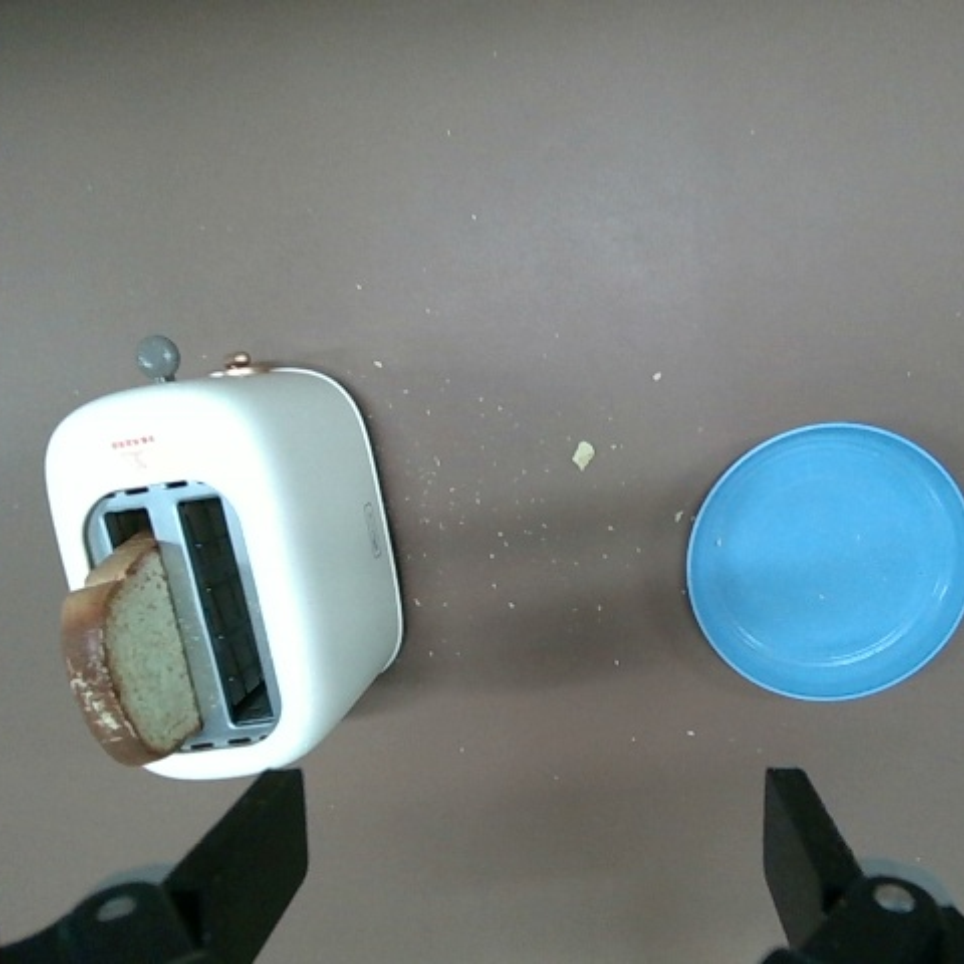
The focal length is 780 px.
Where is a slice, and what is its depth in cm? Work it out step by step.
Pixel: (123, 641)
Endpoints: (101, 563), (151, 762)
Size in the image = sqrt((151 - 101)**2 + (762 - 563)**2) = 205 px
Actual size ~ 10.2 cm
Depth = focal length * actual size / size in the image = 780 * 10.2 / 205 = 38.8 cm
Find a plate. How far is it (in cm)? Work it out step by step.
Pixel: (832, 547)
Endpoints: (831, 424), (831, 699)
Size in the image = 699 - 424 = 275 px
Actual size ~ 19.7 cm
Depth = focal length * actual size / size in the image = 780 * 19.7 / 275 = 55.9 cm
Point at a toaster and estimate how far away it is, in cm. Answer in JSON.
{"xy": [244, 466], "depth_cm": 40.2}
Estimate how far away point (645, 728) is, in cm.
58.7
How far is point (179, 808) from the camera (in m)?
0.619
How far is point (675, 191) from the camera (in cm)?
51.9
